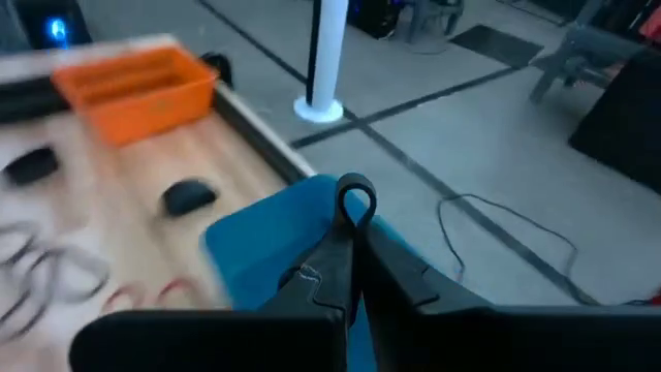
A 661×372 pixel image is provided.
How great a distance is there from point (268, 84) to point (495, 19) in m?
2.91

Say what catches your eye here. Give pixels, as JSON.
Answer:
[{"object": "black rubber band", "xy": [356, 196]}]

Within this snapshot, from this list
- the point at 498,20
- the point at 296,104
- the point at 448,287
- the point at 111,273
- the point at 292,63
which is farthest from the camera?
the point at 498,20

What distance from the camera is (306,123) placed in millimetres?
1903

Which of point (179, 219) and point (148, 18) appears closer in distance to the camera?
point (179, 219)

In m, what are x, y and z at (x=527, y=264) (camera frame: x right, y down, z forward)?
(0.828, 0.338, 1.392)

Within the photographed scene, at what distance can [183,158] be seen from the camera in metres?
0.39

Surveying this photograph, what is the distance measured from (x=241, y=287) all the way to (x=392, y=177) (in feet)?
4.75

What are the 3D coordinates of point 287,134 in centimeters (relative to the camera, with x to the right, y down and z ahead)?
(-22.0, -25.7, 180.4)

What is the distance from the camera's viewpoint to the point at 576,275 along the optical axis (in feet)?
4.52

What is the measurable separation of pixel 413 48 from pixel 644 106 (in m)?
1.63

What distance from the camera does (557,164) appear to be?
1.93m

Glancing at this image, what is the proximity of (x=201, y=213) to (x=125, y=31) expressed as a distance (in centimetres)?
276.3

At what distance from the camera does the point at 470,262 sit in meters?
1.36

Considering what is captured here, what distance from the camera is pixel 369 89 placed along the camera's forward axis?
2281 mm

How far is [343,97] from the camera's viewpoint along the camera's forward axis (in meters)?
2.16

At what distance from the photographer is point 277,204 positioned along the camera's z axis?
0.923 ft

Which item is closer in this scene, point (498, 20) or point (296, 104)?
point (296, 104)
